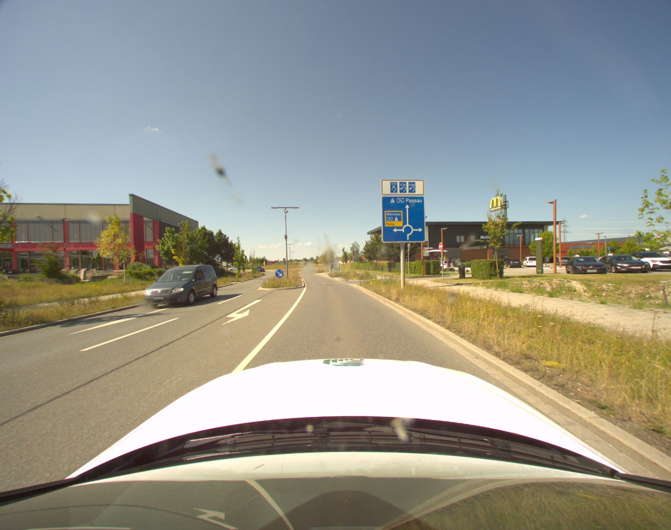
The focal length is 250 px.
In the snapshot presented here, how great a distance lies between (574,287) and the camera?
1354 centimetres

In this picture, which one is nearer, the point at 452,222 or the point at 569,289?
the point at 569,289

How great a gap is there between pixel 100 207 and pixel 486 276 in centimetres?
5392

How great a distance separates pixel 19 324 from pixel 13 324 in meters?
0.27

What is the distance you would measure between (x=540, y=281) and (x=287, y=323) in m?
15.6

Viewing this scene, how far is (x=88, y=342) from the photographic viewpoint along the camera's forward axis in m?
5.64

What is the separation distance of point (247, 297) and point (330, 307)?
5.77 meters

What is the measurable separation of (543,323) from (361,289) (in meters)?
11.3

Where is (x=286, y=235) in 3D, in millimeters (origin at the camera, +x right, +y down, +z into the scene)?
(-5046, -2566, 23461)

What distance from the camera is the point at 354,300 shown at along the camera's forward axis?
35.7 feet

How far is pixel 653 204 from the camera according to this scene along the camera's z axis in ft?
31.1

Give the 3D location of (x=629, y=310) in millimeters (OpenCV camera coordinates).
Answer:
(7579, 1215, 6569)

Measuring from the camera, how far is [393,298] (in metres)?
10.1

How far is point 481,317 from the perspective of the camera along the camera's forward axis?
20.7ft

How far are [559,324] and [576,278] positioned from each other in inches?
580

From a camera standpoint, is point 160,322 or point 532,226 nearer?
point 160,322

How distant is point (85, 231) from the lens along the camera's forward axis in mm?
39253

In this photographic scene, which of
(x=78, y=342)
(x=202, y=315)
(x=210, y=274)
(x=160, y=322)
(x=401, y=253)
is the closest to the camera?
(x=78, y=342)

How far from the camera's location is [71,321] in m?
8.45

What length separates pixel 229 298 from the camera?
41.7 ft

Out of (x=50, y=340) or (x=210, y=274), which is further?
(x=210, y=274)

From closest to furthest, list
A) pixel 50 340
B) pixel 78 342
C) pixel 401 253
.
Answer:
pixel 78 342 → pixel 50 340 → pixel 401 253

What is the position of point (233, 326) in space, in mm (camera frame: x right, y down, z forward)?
(-2796, 1621, 6572)
